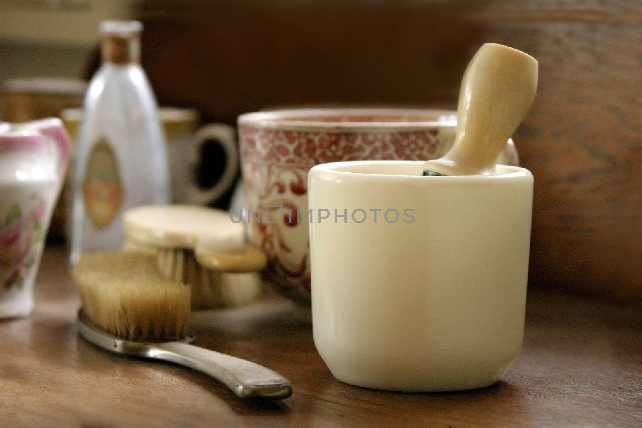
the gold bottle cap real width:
0.025 metres
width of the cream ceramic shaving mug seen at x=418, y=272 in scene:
0.086 metres
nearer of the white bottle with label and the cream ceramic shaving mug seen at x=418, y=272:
The cream ceramic shaving mug
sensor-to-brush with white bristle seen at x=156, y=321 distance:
0.498 metres
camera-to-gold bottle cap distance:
0.673 metres
